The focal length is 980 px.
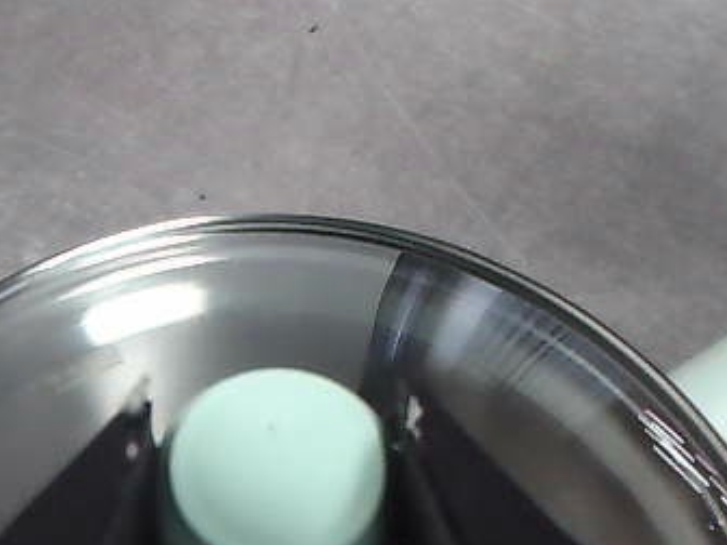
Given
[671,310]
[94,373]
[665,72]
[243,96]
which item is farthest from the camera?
[665,72]

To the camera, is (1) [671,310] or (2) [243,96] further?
(2) [243,96]

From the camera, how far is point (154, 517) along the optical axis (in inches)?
4.23

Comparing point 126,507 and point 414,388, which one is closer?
point 126,507

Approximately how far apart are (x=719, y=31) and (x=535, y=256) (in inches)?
7.37

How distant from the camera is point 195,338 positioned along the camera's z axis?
0.613 feet

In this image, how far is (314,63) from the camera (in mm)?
462

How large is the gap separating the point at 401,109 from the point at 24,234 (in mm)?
175

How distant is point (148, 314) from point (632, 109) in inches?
12.74

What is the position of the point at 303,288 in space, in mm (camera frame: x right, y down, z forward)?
(-12, 3, 191)

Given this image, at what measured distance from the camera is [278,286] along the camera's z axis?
0.626 ft

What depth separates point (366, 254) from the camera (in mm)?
191

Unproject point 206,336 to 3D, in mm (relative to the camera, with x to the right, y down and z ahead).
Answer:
(-30, 12, 187)

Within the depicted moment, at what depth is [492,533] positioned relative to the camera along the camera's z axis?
0.089m

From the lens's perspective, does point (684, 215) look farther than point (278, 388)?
Yes

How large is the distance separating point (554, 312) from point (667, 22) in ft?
1.184

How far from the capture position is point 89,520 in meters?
0.089

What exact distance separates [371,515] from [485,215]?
11.80 inches

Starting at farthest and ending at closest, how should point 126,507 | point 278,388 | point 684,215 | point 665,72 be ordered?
point 665,72 > point 684,215 > point 278,388 > point 126,507

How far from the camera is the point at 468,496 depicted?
0.096 metres

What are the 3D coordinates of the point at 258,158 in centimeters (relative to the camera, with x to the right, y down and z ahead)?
(-4.5, -4.9, 41.7)

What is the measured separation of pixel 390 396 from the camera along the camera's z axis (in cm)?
18.5

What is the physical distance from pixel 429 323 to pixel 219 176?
23.9 cm
